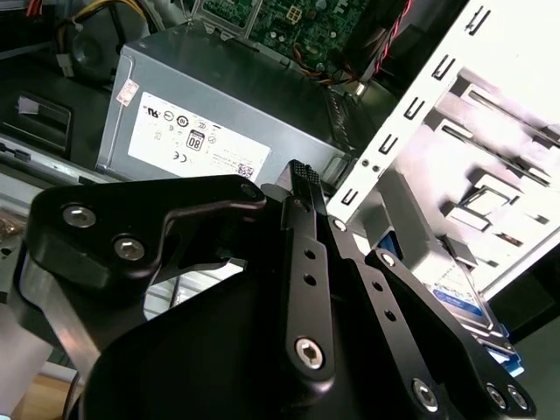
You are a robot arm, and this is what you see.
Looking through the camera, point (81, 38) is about 31.3cm away.
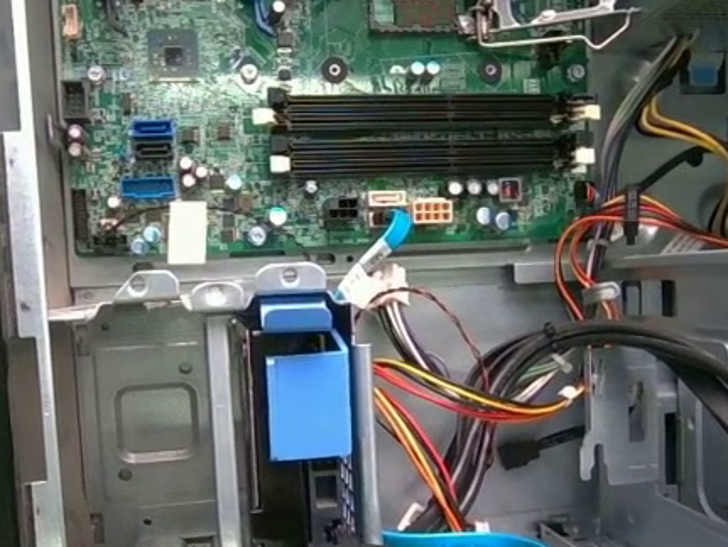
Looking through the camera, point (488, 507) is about 33.9cm away.
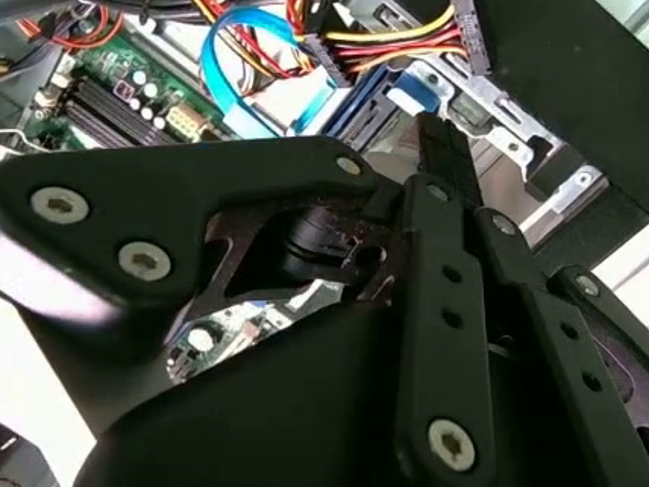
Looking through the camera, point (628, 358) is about 10.5cm away.
